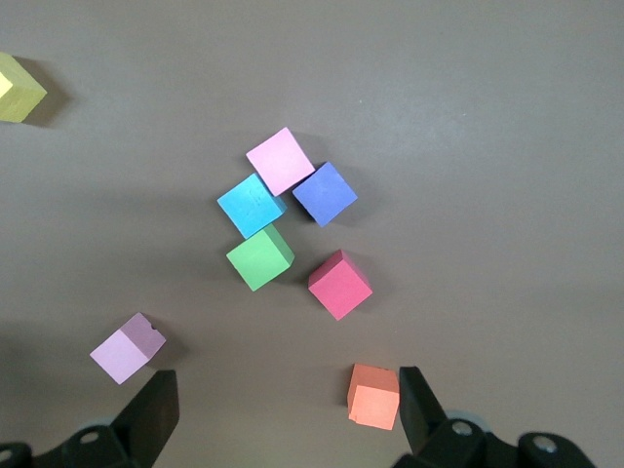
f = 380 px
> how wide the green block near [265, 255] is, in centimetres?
roughly 7.4 centimetres
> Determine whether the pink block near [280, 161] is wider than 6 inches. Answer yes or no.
No
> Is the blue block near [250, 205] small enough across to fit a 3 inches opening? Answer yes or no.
Yes
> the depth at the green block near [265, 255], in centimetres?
Approximately 48.0 centimetres.
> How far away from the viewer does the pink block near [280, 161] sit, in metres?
That's 0.457 metres.
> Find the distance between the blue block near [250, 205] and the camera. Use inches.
Looks like 18.5 inches.
